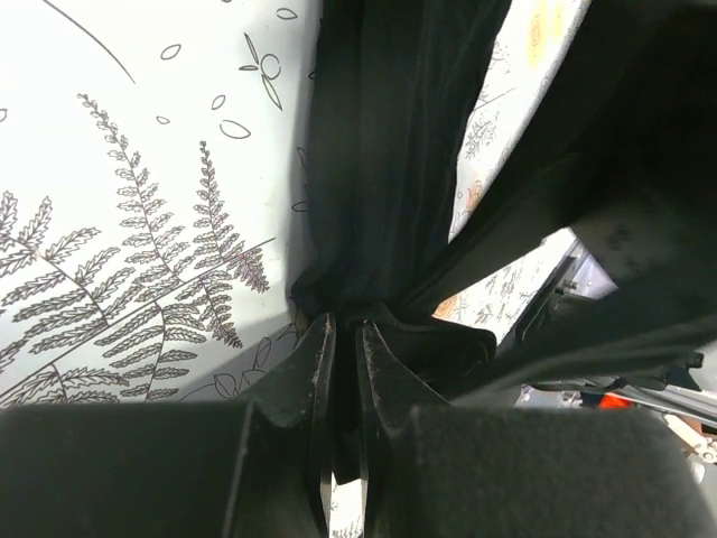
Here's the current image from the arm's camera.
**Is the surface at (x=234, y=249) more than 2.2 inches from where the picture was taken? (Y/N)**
Y

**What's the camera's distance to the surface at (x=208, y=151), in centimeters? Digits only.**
11.0

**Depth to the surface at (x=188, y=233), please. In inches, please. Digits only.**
4.4

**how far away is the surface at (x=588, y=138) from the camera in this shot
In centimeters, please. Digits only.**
11.9

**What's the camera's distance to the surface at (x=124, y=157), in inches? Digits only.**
3.7

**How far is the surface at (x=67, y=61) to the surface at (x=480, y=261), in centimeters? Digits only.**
13.2

